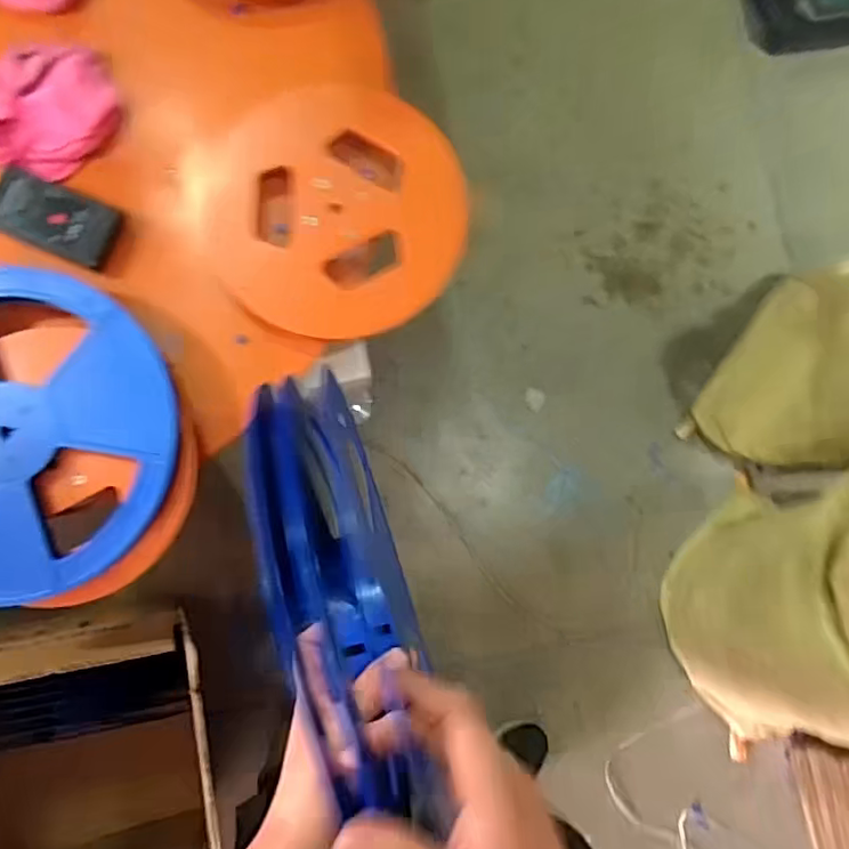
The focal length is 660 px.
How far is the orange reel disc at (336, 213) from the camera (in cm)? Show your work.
Edge pixels: (206, 213), (468, 213)
True span ≈ 27.9 cm
Span in pixels = 468 - 206 = 262 px
Depth = focal length * true span / span in pixels = 660 * 27.9 / 262 = 70.3 cm
